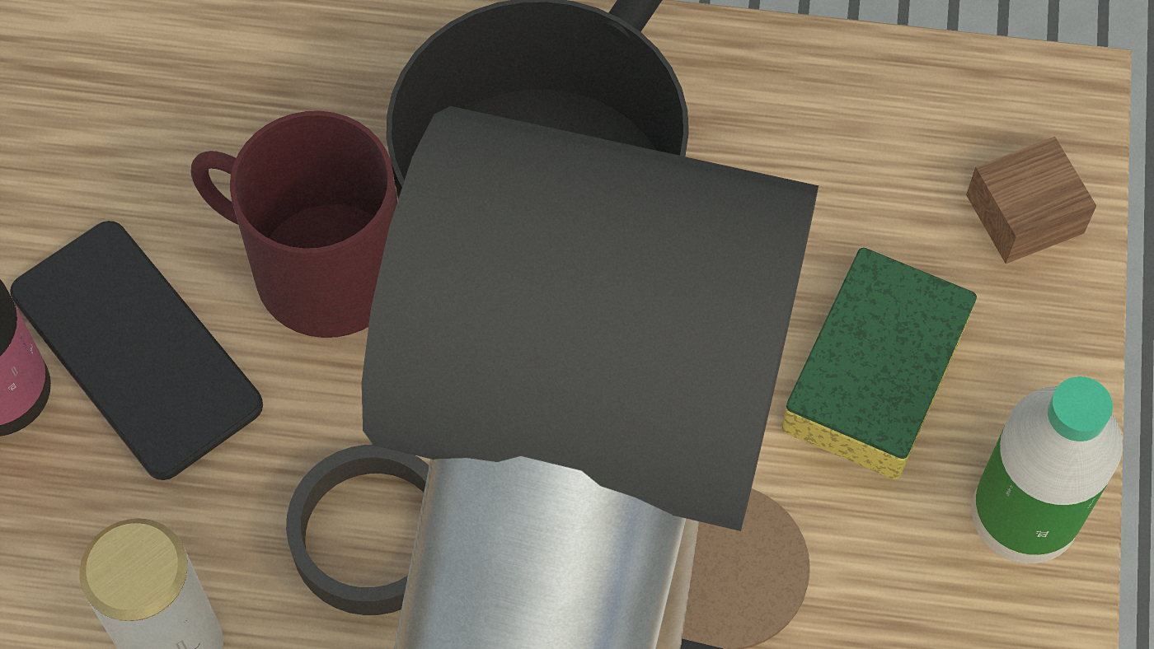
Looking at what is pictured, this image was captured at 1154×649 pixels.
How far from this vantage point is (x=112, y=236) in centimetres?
130.4

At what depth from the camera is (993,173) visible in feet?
4.25

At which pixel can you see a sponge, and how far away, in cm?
(878, 362), 123.8 cm

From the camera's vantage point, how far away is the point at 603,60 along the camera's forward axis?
4.294 feet

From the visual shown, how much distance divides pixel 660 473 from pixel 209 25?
2.861ft

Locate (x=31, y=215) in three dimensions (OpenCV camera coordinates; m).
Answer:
(-0.326, -0.065, 1.319)

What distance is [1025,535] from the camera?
1190 mm

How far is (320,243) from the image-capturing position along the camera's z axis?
130.7 cm

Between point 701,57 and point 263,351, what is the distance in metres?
0.33

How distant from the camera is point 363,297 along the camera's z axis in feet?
4.11

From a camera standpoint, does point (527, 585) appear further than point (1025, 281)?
No

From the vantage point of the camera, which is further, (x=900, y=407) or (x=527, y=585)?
(x=900, y=407)

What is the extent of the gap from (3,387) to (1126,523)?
1.32 metres

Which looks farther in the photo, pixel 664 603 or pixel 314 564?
pixel 314 564

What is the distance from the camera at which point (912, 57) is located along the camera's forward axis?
1370 mm

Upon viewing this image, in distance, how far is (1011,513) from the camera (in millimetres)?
1177

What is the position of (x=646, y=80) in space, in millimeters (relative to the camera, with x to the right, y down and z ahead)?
(41, -143, 1291)

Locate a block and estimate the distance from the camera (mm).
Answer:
[1030, 199], 1287 mm

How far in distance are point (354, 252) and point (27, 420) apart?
0.721 ft
